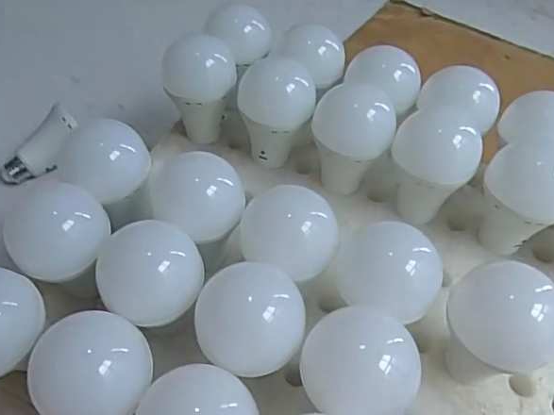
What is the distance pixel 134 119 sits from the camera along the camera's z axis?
64.3 cm

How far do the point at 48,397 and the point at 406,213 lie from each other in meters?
0.313

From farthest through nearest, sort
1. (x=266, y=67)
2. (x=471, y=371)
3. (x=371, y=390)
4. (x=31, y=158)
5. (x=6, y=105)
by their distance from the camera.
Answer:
(x=6, y=105), (x=31, y=158), (x=266, y=67), (x=471, y=371), (x=371, y=390)

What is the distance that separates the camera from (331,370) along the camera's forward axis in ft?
0.970

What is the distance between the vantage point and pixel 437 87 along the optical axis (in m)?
0.464

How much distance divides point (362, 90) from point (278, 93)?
6.8 cm

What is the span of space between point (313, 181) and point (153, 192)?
0.169 m

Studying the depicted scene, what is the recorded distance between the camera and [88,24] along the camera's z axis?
78.4cm

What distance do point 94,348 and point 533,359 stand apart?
0.248m

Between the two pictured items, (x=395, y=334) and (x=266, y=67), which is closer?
(x=395, y=334)

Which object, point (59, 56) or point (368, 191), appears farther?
point (59, 56)

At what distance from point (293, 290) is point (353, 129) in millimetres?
163

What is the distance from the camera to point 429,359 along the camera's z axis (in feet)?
1.278

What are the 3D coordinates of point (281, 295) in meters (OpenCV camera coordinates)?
(0.003, 0.052, 0.320)

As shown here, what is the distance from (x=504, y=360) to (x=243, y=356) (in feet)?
0.497

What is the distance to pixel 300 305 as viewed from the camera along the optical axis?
12.73 inches

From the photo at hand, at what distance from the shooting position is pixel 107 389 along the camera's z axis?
0.937 feet

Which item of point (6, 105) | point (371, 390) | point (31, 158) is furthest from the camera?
point (6, 105)

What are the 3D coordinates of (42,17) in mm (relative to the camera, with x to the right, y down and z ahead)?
(-347, -282, 783)

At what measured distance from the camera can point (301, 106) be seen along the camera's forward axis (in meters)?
0.449

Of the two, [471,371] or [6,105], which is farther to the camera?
[6,105]

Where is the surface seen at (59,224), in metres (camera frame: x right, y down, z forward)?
(-0.141, 0.011, 0.344)

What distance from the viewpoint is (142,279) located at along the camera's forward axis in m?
0.322
